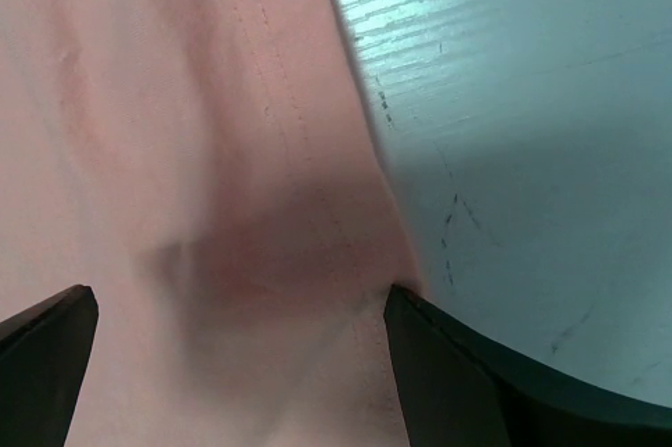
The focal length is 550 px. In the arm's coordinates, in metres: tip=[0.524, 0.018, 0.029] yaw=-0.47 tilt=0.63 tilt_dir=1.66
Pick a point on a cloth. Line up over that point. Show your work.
Cloth: pixel (89, 90)
Where the gripper would land: (264, 274)
Error right in the picture ≈ -0.055 m
Error up in the picture ≈ 0.052 m
Picture right, in the arm's axes = (cos(yaw), sin(yaw)) = (cos(-0.47), sin(-0.47)) = (0.892, -0.453)
Picture up, in the arm's axes = (-sin(yaw), cos(yaw)) = (0.453, 0.892)
Move = error right · picture right + error up · picture up = -0.055 · (0.892, -0.453) + 0.052 · (0.453, 0.892) = (-0.026, 0.071) m
Target = tip + move = (0.524, 0.018) + (-0.026, 0.071) = (0.498, 0.089) m
Length of the move = √((-0.026)² + 0.071²) = 0.076 m
Already lined up (within 0.02 m)? 0.076 ≥ 0.02, so no
